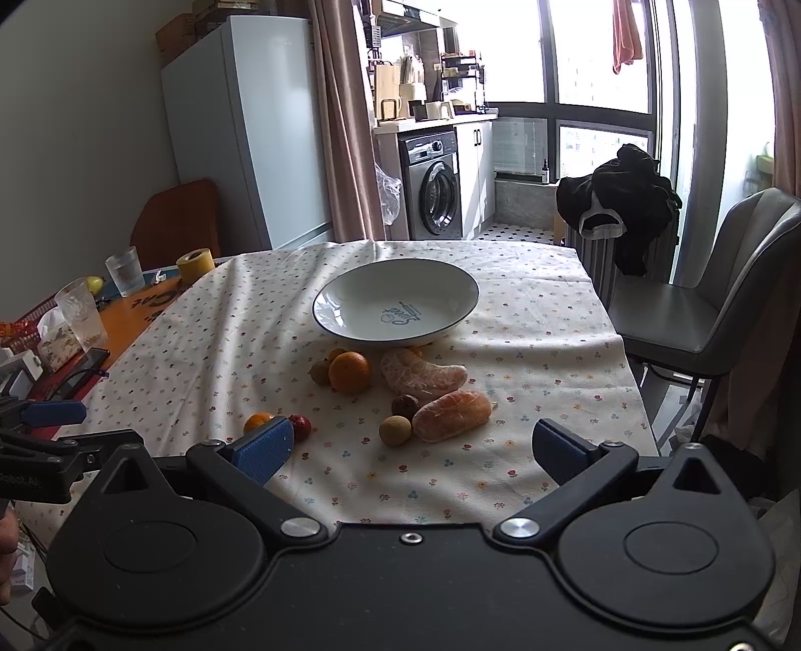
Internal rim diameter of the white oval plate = 19.5cm
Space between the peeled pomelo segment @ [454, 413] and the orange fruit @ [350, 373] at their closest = 7.0cm
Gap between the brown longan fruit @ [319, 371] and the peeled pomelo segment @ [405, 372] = 5.7cm
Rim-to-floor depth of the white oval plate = 3.3cm
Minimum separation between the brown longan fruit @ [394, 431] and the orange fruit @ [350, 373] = 5.8cm
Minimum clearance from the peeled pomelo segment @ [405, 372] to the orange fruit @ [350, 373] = 1.3cm
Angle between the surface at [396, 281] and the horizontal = 35°
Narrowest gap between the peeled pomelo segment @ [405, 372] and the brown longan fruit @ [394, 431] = 3.4cm
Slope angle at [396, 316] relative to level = 0°
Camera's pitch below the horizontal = 33°
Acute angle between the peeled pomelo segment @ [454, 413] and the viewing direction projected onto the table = 70°
